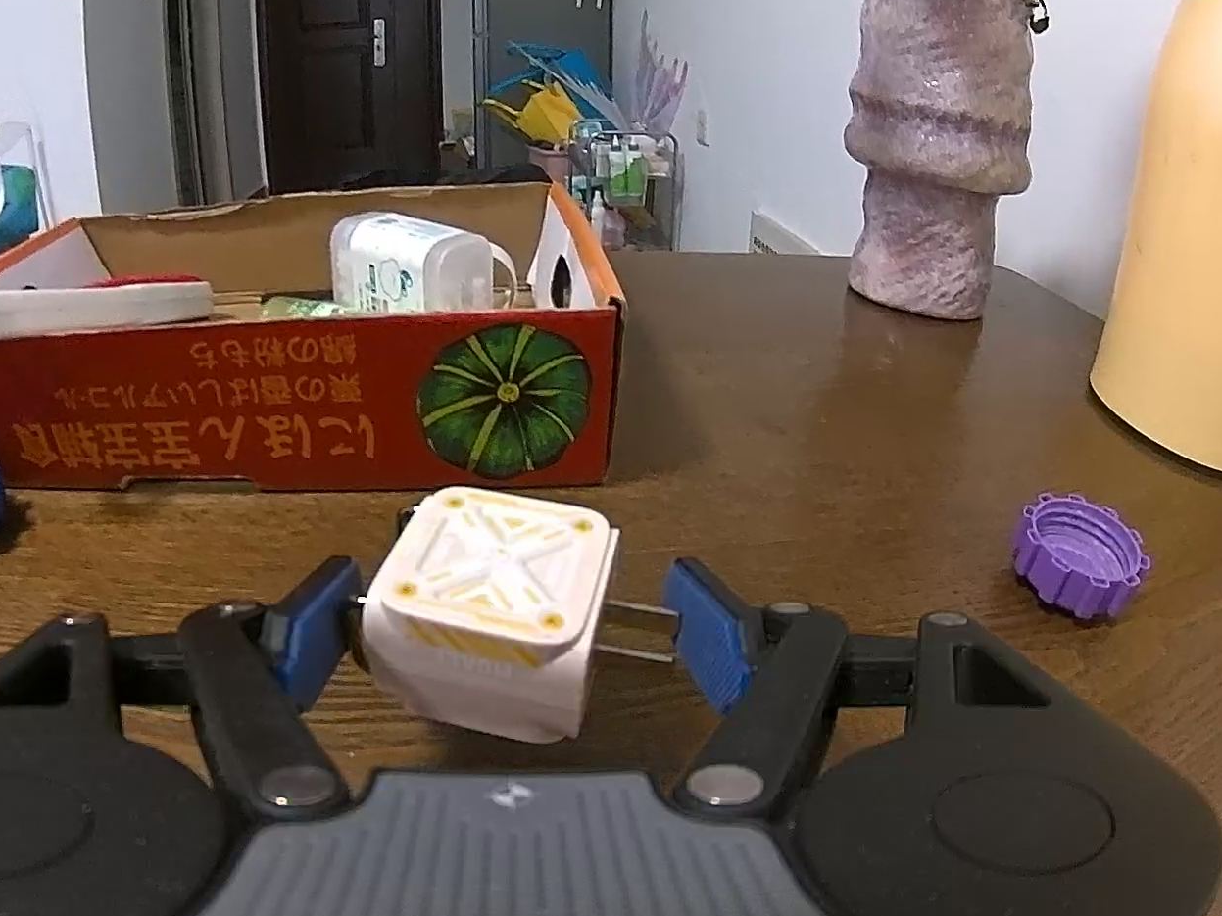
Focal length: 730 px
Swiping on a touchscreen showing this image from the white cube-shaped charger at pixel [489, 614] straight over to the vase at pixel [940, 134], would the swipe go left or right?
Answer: right
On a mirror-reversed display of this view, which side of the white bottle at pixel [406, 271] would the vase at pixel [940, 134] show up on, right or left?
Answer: left
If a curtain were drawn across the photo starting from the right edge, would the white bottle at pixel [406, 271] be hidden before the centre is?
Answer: no
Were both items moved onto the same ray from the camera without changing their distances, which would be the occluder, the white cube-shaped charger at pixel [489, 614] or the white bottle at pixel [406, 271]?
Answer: the white cube-shaped charger
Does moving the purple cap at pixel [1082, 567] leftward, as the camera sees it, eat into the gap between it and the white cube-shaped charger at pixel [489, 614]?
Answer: yes
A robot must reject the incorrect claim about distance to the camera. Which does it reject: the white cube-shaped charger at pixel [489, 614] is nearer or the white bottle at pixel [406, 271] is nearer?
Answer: the white bottle is nearer
